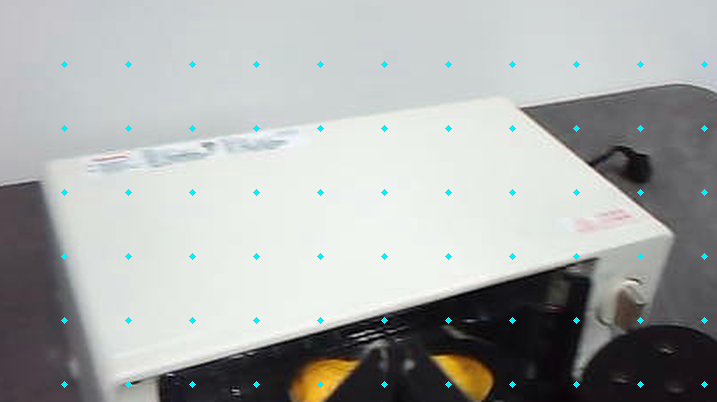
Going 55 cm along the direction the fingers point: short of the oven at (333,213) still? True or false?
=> False.
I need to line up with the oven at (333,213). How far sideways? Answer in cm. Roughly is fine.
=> 4 cm left.
